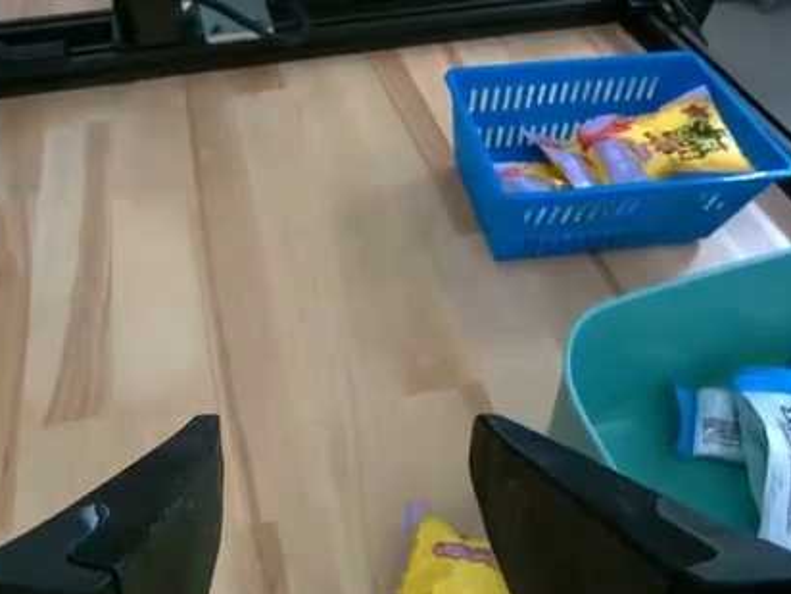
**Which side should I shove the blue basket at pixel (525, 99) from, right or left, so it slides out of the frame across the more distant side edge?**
right

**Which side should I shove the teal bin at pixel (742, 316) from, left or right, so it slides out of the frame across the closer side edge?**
left

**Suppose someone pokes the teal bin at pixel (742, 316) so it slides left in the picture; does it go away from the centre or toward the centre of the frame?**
toward the centre

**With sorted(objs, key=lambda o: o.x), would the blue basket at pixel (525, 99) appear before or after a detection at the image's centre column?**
after

